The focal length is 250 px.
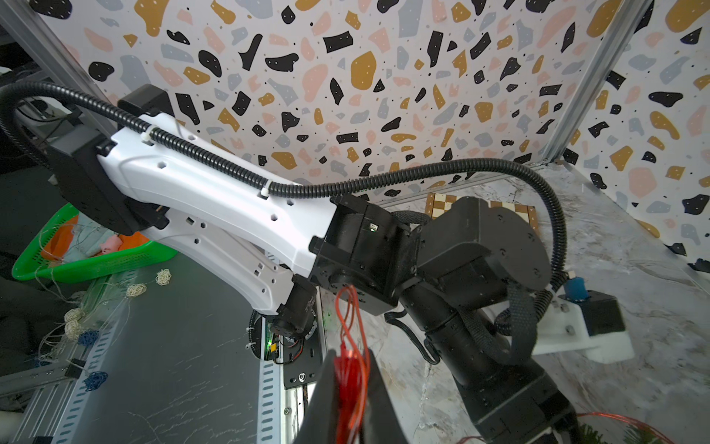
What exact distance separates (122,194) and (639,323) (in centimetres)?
75.8

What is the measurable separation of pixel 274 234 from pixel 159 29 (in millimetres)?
443

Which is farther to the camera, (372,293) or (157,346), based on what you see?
(157,346)

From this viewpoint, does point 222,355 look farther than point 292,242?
Yes

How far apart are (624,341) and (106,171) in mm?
416

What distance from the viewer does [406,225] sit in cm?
24.5

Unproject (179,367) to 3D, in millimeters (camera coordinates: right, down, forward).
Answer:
(-332, 268, 486)

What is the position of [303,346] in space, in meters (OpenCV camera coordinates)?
(-0.089, 0.223, 0.472)

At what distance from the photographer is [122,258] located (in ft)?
1.925

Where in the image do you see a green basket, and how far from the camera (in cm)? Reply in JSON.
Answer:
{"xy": [88, 261], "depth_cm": 56.4}

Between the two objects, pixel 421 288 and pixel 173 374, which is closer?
pixel 421 288

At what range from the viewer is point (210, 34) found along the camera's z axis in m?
0.419

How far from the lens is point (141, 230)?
0.836 feet

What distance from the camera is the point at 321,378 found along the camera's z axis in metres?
0.077

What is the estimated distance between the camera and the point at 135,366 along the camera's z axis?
1.633ft

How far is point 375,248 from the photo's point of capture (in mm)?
203

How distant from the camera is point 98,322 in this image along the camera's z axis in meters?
0.562

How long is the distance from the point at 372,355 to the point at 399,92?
56.1 cm
